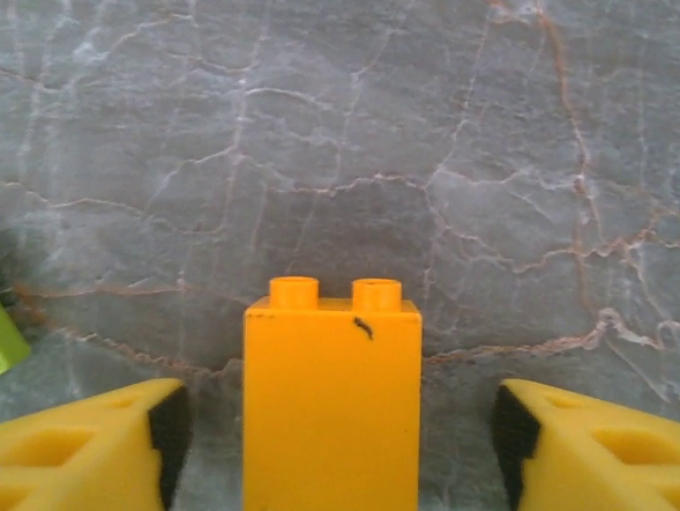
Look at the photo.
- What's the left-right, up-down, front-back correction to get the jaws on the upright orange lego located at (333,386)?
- 0.2 cm left / 1.3 cm up / 1.0 cm back
